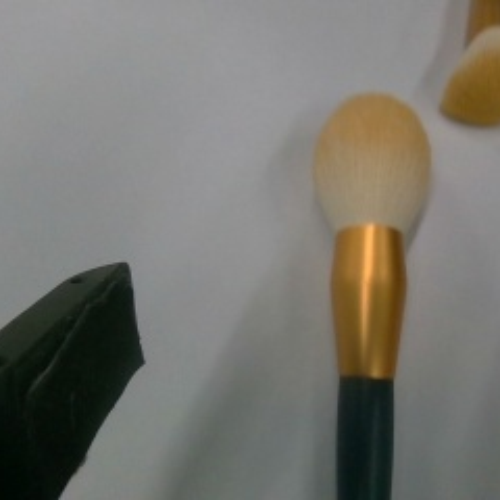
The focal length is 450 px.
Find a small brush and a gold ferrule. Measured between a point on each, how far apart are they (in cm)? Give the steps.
Small brush: at (488, 80), depth ≈ 17.2 cm
Gold ferrule: at (367, 284), depth ≈ 13.6 cm
Difference across the image ≈ 9.2 cm
Depth difference = 17.2 − 13.6 = 3.6 cm
Distance = √(difference across the image² + depth difference²) = √(9.2² + 3.6²) = 9.9 cm
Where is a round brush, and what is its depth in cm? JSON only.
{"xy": [373, 148], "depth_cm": 14.0}
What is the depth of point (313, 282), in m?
0.163
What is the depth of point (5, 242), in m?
0.163
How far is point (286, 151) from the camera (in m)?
0.180
